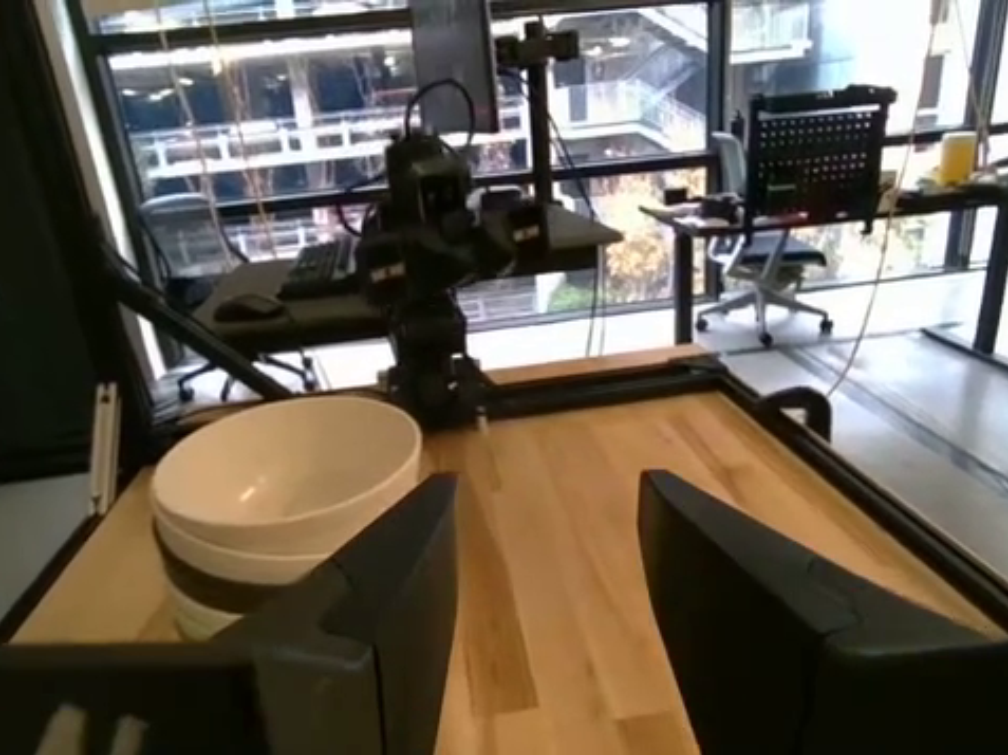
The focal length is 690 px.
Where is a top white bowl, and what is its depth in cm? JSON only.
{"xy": [275, 483], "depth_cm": 44.0}
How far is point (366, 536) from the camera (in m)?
0.08
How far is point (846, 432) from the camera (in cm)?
262.6
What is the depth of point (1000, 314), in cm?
316.9
